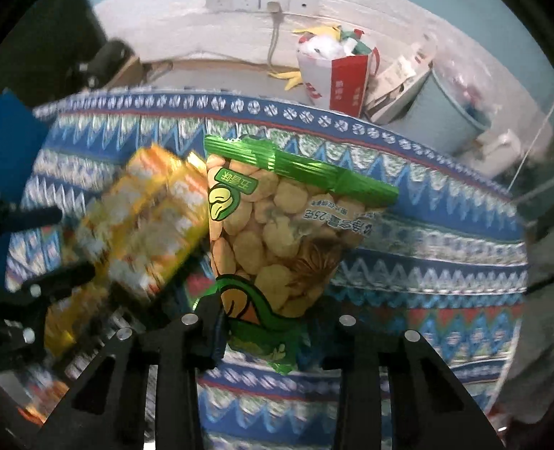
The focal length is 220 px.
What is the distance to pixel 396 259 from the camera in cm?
15.7

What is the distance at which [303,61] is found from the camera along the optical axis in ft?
1.385

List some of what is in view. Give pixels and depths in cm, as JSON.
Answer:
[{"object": "green broad-bean snack bag", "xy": [278, 239], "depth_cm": 7.7}, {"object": "patterned tablecloth", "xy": [440, 249], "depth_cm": 15.8}]

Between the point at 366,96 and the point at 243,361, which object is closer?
the point at 243,361

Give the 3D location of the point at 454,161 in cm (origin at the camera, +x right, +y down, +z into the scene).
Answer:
(17.3, -6.0, 15.8)

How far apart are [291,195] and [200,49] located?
0.861m

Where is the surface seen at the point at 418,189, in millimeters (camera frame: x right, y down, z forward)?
(118, -29, 155)

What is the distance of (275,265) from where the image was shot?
0.079 meters

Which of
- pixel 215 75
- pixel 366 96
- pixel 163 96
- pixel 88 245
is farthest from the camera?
pixel 215 75

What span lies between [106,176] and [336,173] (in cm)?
19.5

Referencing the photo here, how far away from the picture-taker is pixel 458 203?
0.156 m

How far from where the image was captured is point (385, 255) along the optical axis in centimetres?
15.7

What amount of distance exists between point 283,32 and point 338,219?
725 millimetres

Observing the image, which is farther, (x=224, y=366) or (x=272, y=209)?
(x=224, y=366)

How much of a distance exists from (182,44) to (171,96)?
0.725 meters

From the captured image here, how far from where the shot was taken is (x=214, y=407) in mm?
124

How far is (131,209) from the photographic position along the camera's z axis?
125mm

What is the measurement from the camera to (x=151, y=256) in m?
0.119
